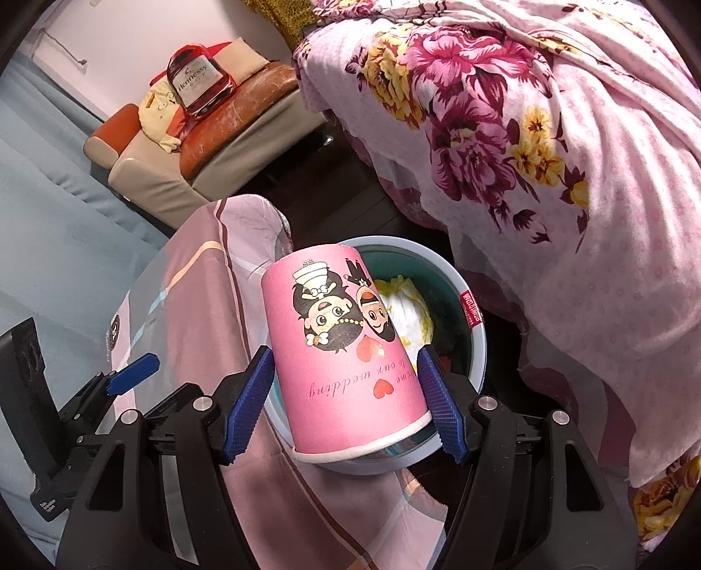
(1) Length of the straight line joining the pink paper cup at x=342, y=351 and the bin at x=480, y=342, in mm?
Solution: 149 millimeters
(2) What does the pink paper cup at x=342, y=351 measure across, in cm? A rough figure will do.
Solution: 5 centimeters
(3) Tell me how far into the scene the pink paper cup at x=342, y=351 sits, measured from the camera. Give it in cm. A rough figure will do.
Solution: 9 centimeters
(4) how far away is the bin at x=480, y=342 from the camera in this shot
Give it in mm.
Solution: 194 millimeters
